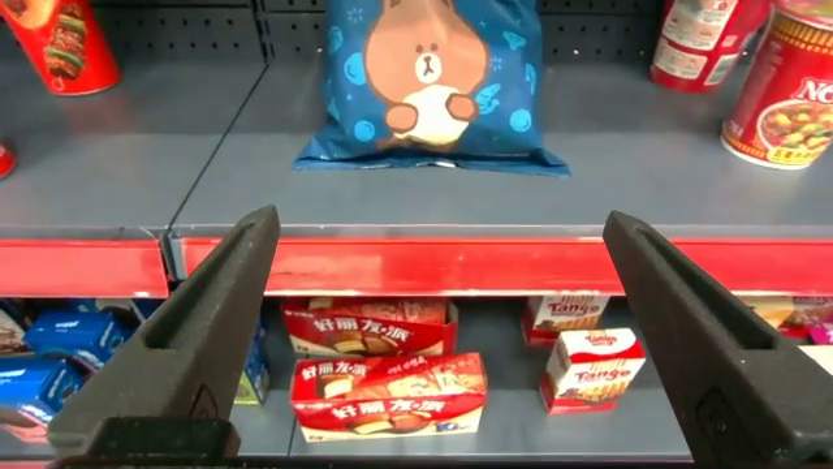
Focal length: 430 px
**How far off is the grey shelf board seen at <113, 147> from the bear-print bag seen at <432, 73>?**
roughly 27.4 cm

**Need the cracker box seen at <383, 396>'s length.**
roughly 23.1 cm

